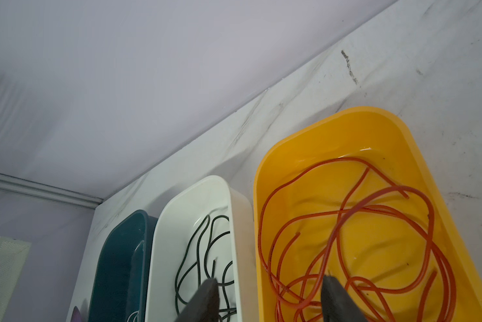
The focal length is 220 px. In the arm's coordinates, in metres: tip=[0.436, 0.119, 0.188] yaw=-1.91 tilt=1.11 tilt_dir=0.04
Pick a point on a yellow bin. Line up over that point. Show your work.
Yellow bin: at (363, 132)
Going straight down, the gripper lands at: (366, 290)
Offset right in the image ~ 0.036 m
Offset up in the image ~ 0.139 m
Image right, in the arm's axes = (cos(yaw), sin(yaw)) = (cos(-1.91), sin(-1.91)) = (-0.333, -0.943)
Image up, in the arm's axes = (-sin(yaw), cos(yaw)) = (0.943, -0.333)
Move = offset right * image right + offset up * image up = 0.036 * (-0.333, -0.943) + 0.139 * (0.943, -0.333) = (0.119, -0.080) m
New position = tip + move = (0.436, 0.119) + (0.119, -0.080) = (0.555, 0.039) m
Distance to move = sqrt(0.119**2 + (-0.080)**2) = 0.143 m
Lined up to begin with (within 0.02 m)? 0.143 >= 0.02, so no
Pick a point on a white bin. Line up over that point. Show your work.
White bin: at (211, 197)
Going straight down, the gripper lands at: (366, 290)
Offset right in the image ~ -0.200 m
Offset up in the image ~ 0.124 m
Image right, in the arm's axes = (cos(yaw), sin(yaw)) = (cos(-1.91), sin(-1.91)) = (-0.333, -0.943)
Image up, in the arm's axes = (-sin(yaw), cos(yaw)) = (0.943, -0.333)
Move = offset right * image right + offset up * image up = -0.200 * (-0.333, -0.943) + 0.124 * (0.943, -0.333) = (0.184, 0.147) m
New position = tip + move = (0.436, 0.119) + (0.184, 0.147) = (0.620, 0.266) m
Distance to move = sqrt(0.184**2 + 0.147**2) = 0.236 m
Lined up to begin with (within 0.02 m)? 0.236 >= 0.02, so no
